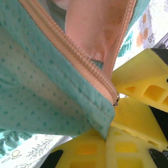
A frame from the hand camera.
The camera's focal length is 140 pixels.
Based on the wrist camera, what up or down move of the end effector aligns it with the orange zipper at pixel (89, 66)? (Unit: inches)
Answer: 2.0 inches up.
Sideways move to line up with the orange zipper at pixel (89, 66), please. (Unit: inches)
Answer: 0.3 inches to the left.
The orange zipper at pixel (89, 66) is how far from the camera? (Unit: inches)
Answer: About 2.5 inches.
